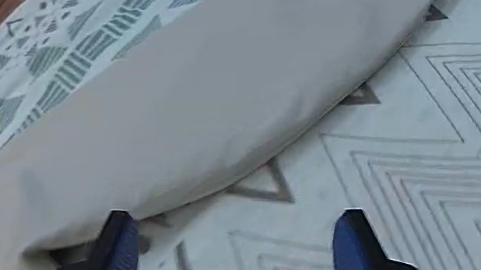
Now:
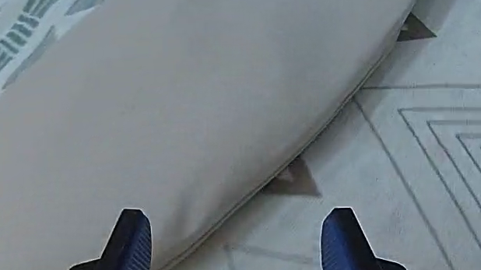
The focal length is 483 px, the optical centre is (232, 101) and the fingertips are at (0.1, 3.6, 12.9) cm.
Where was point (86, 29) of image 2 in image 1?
[190, 20]
